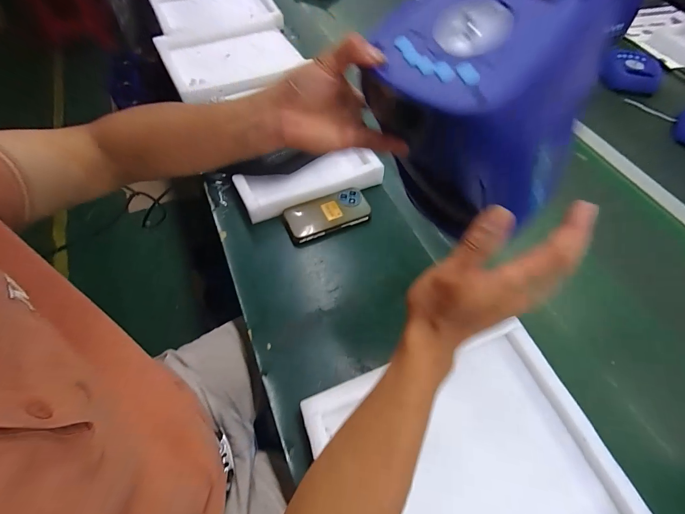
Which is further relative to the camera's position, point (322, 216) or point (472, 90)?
point (322, 216)

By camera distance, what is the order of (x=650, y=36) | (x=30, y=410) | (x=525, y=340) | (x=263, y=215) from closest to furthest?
(x=30, y=410)
(x=525, y=340)
(x=263, y=215)
(x=650, y=36)

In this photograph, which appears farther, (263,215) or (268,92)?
(263,215)

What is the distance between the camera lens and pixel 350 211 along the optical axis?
0.62 meters

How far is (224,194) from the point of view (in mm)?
651

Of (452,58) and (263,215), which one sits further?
(263,215)

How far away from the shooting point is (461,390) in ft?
1.57

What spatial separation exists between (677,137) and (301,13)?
125.3 cm

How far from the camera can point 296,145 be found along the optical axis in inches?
12.13

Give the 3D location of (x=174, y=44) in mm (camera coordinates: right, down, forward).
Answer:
(-467, -591, 881)

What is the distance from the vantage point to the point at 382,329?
0.52 metres

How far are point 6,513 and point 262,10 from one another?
122.4cm

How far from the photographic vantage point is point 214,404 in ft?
1.67

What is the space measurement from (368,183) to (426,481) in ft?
1.65

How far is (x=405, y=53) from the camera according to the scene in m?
0.26

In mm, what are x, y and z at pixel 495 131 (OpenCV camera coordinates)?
(116, -96, 241)

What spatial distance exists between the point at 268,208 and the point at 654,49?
1.45 m

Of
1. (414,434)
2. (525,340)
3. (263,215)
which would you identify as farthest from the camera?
(263,215)

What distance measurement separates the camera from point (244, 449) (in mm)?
486

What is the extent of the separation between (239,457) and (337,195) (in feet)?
1.56

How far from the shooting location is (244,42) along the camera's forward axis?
91.9cm

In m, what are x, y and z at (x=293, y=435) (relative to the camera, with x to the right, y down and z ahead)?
(-0.066, 0.243, 0.432)

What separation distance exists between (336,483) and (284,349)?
286 mm
